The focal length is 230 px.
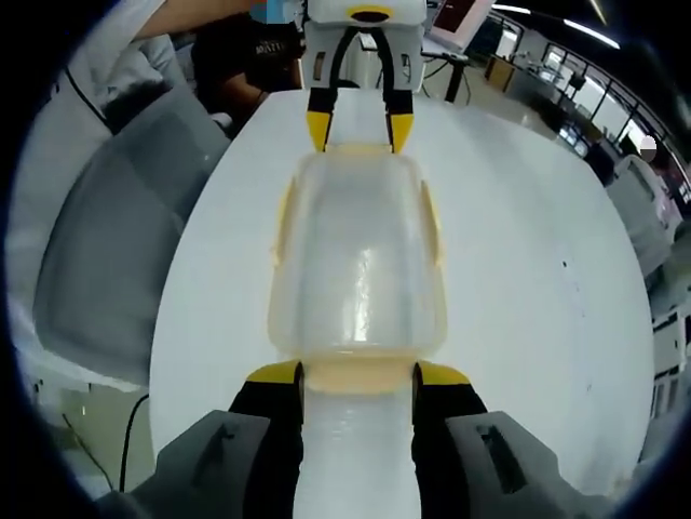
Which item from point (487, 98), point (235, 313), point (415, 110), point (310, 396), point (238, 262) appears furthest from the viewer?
point (487, 98)

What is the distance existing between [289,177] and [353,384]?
11.02 inches

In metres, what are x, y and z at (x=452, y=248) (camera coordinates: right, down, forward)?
(0.118, -0.018, 0.258)

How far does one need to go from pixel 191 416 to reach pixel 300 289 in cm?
19.5

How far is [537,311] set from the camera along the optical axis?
223 millimetres

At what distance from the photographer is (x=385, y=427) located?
0.557ft

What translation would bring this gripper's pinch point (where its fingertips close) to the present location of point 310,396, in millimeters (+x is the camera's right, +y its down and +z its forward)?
(-52, 67, 54)

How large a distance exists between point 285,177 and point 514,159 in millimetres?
466

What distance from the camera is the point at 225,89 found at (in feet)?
1.713

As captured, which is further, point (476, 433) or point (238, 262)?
point (238, 262)

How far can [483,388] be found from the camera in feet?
0.606

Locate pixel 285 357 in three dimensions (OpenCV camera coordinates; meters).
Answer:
(-0.065, 0.089, 0.196)

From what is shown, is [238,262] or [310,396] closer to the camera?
[310,396]

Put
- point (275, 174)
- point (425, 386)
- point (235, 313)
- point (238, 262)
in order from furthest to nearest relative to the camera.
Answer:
point (275, 174) → point (238, 262) → point (235, 313) → point (425, 386)

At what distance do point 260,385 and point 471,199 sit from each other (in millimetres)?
337

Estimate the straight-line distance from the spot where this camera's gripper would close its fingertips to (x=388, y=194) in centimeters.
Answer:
13.4

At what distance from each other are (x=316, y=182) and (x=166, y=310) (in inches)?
9.22

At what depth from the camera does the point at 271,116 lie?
1.292ft

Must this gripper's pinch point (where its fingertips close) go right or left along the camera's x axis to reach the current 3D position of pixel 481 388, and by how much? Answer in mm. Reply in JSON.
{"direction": "right", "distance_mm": 120}

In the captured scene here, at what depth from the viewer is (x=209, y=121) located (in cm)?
30.0

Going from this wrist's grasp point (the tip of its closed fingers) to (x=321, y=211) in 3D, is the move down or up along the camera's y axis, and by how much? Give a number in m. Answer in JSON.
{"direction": "up", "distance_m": 0.099}

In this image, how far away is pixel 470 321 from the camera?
21.8 centimetres

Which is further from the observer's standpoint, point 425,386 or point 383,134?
point 383,134

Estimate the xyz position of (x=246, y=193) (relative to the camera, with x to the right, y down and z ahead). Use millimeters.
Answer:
(-152, -98, 286)

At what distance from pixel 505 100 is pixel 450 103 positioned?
402.6 centimetres

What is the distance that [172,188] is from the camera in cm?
26.1

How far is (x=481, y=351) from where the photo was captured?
20.3 centimetres
